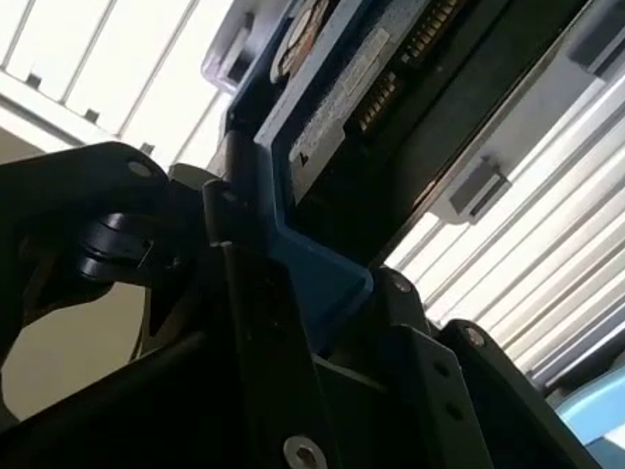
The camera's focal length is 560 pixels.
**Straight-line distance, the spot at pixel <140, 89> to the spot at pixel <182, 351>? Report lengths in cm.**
28.9 centimetres.

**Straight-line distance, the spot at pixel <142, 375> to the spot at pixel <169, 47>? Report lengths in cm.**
28.8 centimetres.

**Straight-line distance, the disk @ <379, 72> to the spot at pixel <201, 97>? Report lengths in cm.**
24.0 centimetres.

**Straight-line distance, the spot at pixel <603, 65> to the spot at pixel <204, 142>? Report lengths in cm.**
23.8 centimetres.

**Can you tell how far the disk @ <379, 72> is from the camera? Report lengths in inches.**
4.8 inches.

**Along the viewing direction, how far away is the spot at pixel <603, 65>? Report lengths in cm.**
32.1 centimetres.

